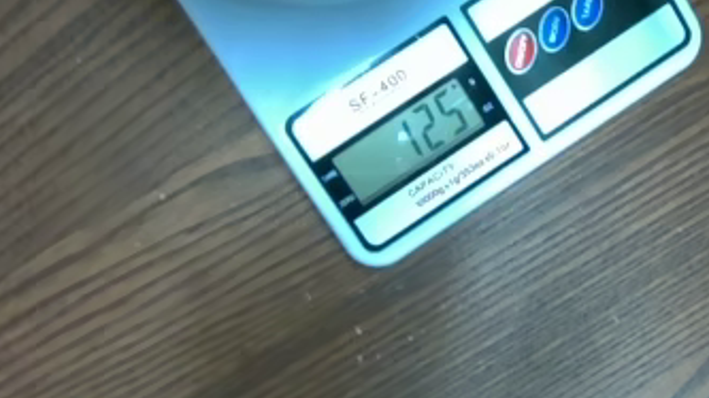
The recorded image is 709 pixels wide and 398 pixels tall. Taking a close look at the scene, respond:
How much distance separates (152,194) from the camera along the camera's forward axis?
27.0 centimetres

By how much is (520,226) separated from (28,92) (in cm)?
19.1

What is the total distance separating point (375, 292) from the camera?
0.866 ft

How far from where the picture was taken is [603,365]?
257 mm

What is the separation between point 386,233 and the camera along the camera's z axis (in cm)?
24.8

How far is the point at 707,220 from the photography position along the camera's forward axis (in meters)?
0.25

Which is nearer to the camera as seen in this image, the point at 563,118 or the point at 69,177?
the point at 563,118

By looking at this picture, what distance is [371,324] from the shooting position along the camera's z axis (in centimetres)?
26.4

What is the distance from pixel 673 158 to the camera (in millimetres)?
256

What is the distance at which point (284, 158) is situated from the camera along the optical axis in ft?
0.88

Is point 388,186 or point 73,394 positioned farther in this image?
point 73,394

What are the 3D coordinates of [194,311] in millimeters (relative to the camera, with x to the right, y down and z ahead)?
(-58, 42, 269)

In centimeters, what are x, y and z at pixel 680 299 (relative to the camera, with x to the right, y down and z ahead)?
(12.7, 3.9, 25.5)

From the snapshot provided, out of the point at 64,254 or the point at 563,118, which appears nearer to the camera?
the point at 563,118

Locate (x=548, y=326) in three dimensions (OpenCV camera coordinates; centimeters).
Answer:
(7.5, 4.9, 25.9)

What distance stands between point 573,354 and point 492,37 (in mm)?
124

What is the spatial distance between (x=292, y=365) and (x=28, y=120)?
13.4 cm

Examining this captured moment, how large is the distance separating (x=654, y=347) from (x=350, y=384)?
119 millimetres

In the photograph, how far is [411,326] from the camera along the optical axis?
0.26 metres

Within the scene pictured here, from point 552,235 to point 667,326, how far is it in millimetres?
58

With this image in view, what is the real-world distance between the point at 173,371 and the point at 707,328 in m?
0.21
